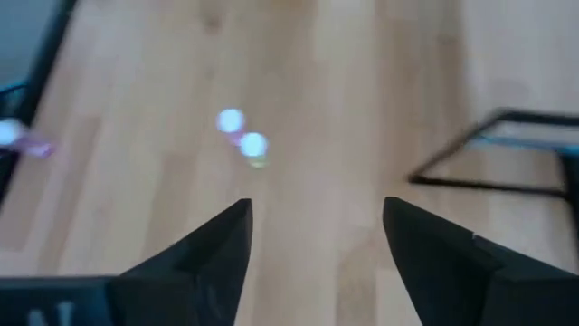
estimated width of the white cap near (254, 141) - 1.2 in
camera range to the white cap near (254, 141) - 12.8 in
